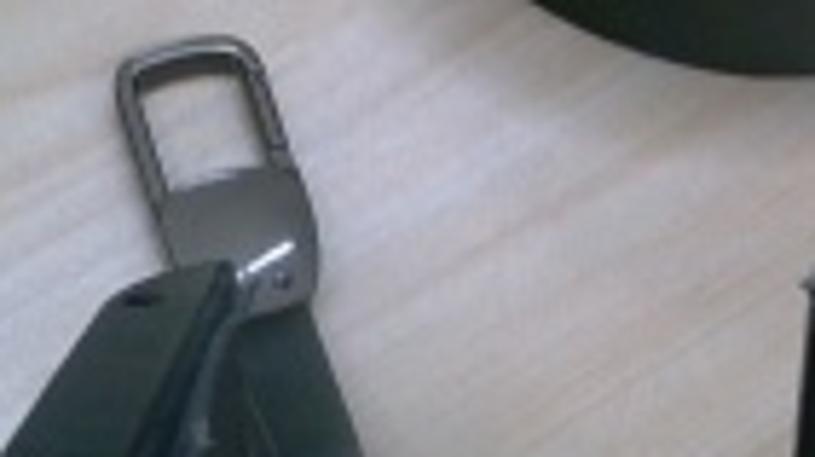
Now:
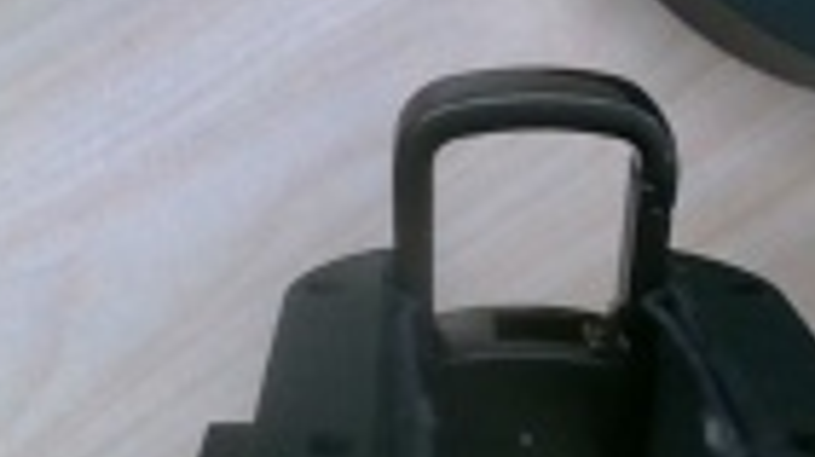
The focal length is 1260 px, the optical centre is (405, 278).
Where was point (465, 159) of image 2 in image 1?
[177, 110]
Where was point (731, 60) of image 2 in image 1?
[535, 9]
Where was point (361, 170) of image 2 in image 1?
[35, 114]
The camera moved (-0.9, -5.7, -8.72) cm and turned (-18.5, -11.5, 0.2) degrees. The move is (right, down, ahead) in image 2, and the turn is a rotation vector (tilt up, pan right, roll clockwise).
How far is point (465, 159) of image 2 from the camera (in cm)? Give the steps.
In image 1: (177, 110)
Lens distortion: small
With the camera's turn undone = (177, 110) rotated by (18.5, 11.5, -0.2) degrees = (423, -333)
Disparity in y = -333 - 159 = -492 px
Pixels from centre = -333 - 278 = -611 px
Depth = (focal length × move down - pixels from centre × move ahead) / disparity = (1260 × (-5.7) - (-611) × (-8.72)) / (-492) = (-7182 - 5327.92) / (-492) = -12509.92 / (-492) = 25.4 cm
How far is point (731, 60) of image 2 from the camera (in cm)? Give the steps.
In image 1: (535, 9)
Lens distortion: small
With the camera's turn undone = (535, 9) rotated by (18.5, 11.5, -0.2) degrees = (838, -494)
Disparity in y = -494 - 60 = -554 px
Pixels from centre = -494 - 278 = -772 px
Depth = (focal length × move down - pixels from centre × move ahead) / disparity = (1260 × (-5.7) - (-772) × (-8.72)) / (-554) = (-7182 - 6731.84) / (-554) = -13913.84 / (-554) = 25.1 cm
